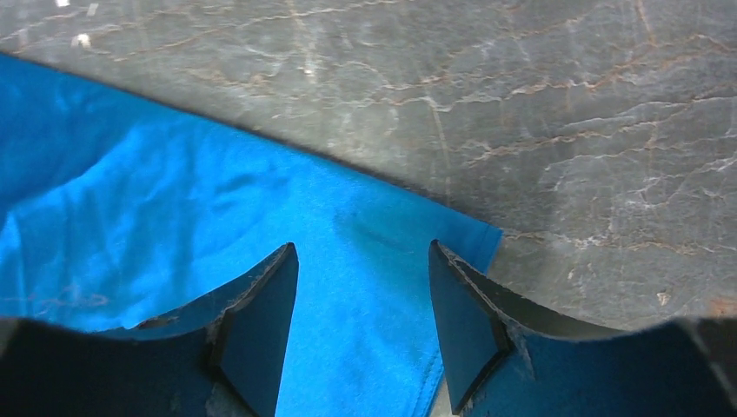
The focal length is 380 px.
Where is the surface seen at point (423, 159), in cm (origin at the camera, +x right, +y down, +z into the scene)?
(2.5, -2.2, 16.4)

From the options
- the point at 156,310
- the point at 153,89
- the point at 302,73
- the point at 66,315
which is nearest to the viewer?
the point at 302,73

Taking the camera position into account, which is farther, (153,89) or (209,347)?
(153,89)

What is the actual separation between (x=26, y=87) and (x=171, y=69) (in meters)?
0.11

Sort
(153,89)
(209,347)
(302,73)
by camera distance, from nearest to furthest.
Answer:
(209,347) < (302,73) < (153,89)

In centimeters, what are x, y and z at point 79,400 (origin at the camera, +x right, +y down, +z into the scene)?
(-3.2, 2.1, 4.1)

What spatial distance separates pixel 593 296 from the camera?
0.15 metres

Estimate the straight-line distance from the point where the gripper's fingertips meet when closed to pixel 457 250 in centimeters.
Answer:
4.4

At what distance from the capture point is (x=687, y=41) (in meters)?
0.13

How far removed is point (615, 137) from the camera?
14.0cm

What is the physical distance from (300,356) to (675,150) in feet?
0.62

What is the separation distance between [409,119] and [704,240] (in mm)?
120

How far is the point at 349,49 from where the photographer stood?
0.544ft

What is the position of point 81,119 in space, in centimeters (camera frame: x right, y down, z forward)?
(-17.1, -5.4, 22.3)

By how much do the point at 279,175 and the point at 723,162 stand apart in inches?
7.02

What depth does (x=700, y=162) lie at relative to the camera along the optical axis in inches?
5.26

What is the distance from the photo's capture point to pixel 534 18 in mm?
142

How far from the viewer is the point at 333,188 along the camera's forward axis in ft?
0.59

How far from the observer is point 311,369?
0.20 metres

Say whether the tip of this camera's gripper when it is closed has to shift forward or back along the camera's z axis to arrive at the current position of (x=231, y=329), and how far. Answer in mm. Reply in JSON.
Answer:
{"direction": "back", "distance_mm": 73}

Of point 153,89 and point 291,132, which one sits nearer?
point 291,132

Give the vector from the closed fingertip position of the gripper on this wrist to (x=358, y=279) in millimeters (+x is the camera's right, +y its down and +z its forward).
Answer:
(-2, 17, 34)

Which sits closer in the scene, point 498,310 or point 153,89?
point 498,310

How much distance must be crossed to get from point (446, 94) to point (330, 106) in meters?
0.05

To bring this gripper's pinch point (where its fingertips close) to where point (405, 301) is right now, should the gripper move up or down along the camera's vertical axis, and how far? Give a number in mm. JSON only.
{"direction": "down", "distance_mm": 27}

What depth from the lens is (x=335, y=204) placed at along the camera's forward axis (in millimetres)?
180
